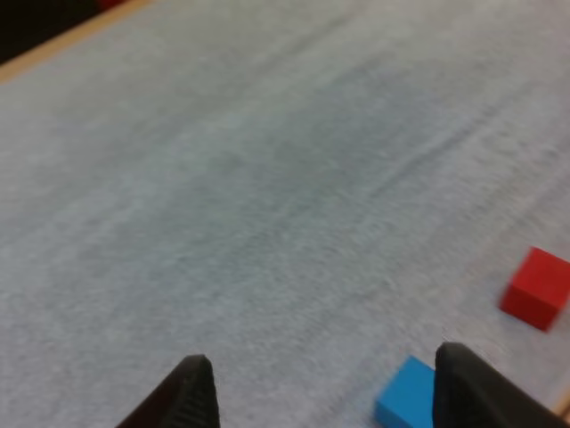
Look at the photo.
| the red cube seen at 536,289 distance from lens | 0.39 m |
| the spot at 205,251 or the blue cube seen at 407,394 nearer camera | the blue cube seen at 407,394 |
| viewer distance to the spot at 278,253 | 0.47 m |
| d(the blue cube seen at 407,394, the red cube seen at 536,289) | 0.12 m |
